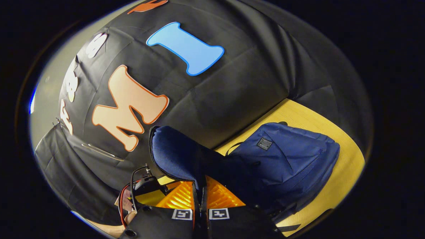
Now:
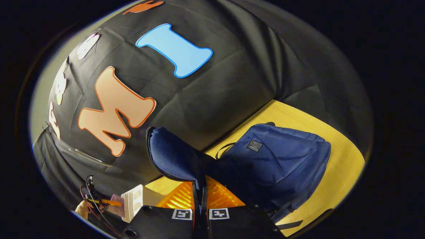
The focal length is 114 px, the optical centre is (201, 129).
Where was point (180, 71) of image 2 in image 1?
[192, 69]
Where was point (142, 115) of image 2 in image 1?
[156, 112]
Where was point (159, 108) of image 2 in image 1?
[172, 105]
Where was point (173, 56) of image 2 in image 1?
[185, 54]
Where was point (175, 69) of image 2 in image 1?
[188, 67]
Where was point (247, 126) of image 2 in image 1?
[259, 124]
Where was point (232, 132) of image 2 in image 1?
[245, 130]
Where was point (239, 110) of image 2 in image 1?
[252, 109]
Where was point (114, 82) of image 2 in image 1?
[127, 80]
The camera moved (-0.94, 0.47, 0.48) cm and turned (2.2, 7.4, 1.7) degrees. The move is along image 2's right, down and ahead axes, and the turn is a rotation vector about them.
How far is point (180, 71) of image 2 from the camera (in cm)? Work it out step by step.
Same point in image 1: (192, 69)
Lens distortion: too large to triangulate
Depth ~ 30.6 cm
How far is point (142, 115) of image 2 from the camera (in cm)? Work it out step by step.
Same point in image 1: (156, 112)
Lens distortion: too large to triangulate
Depth ~ 35.5 cm
